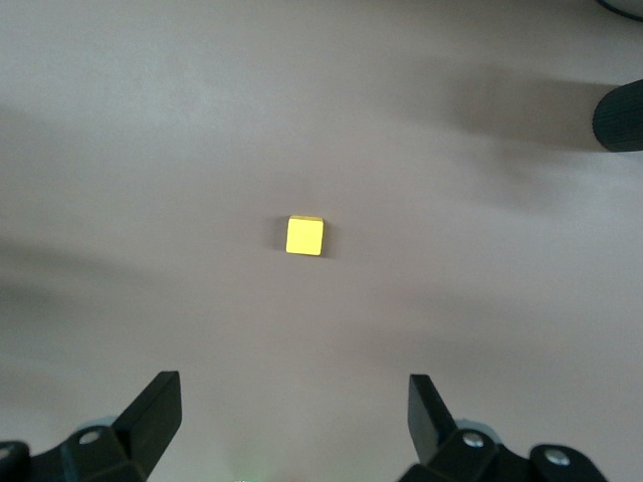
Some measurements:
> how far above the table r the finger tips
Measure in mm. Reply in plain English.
The fingertips are 447 millimeters off the table.
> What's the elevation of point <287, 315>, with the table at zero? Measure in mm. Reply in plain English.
Measured up from the table, point <287, 315> is at 0 millimeters.
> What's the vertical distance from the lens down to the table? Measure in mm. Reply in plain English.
The lens's height over the table is 598 millimeters.
